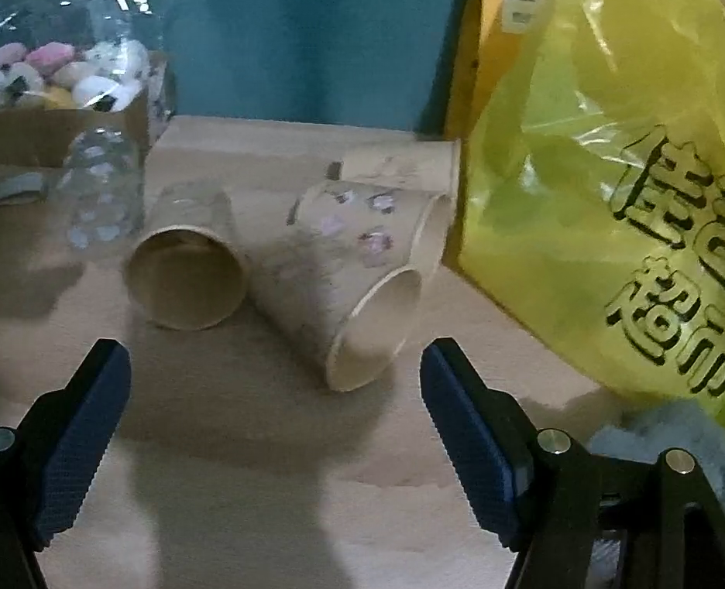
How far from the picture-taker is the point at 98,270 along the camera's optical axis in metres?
0.295

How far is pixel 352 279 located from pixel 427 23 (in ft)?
0.882

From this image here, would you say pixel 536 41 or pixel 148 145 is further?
pixel 148 145

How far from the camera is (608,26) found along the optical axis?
7.83 inches

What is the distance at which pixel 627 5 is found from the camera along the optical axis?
0.184 m

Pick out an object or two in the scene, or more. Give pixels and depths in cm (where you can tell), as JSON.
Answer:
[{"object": "yellow box", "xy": [514, 18], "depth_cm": 29.8}, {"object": "clear plastic cup", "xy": [99, 193]}, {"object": "printed cup", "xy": [348, 291], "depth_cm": 22.7}, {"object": "yellow plastic bag", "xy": [669, 214], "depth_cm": 23.6}]

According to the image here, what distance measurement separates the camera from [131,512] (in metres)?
0.196

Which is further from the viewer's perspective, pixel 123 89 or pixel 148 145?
pixel 148 145

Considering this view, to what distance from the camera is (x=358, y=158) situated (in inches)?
12.99

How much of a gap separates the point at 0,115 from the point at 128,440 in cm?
32.4

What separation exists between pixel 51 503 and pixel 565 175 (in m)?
0.283

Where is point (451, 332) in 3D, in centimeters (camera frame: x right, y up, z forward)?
(5.7, -2.5, 29.8)

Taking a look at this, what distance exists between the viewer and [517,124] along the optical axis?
26.1cm

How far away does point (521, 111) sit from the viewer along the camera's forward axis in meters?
0.253

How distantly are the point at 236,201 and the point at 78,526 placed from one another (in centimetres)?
27.0

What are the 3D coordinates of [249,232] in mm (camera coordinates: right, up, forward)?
(-83, 45, 341)

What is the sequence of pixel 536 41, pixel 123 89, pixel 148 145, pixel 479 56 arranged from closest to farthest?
pixel 536 41
pixel 479 56
pixel 123 89
pixel 148 145

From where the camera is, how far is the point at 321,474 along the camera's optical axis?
0.228m
